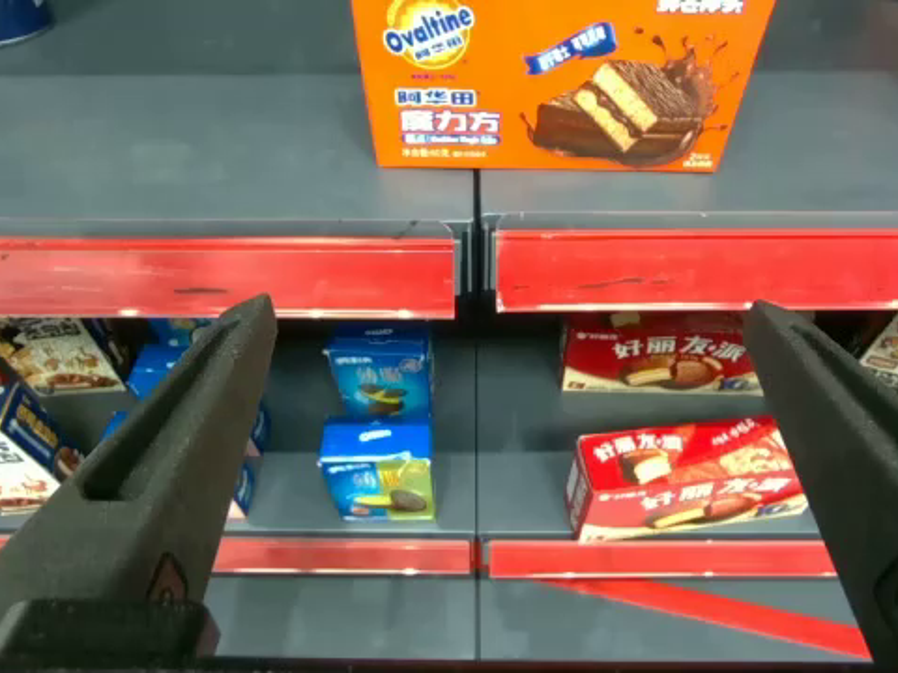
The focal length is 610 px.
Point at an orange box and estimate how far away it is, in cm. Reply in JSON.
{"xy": [588, 85], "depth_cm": 28.5}
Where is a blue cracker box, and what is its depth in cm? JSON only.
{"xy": [375, 451], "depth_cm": 53.5}
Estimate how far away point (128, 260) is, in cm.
30.1
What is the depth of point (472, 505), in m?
0.633
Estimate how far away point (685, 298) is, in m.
0.307
